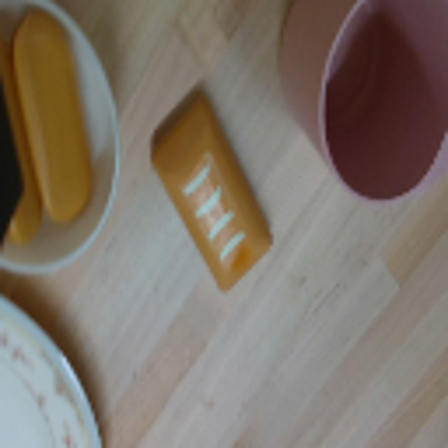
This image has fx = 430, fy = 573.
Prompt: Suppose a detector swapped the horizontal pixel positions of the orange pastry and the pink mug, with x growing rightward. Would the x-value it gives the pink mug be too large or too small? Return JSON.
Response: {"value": "too small"}

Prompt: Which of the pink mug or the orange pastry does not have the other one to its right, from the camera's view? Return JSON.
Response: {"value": "the pink mug"}

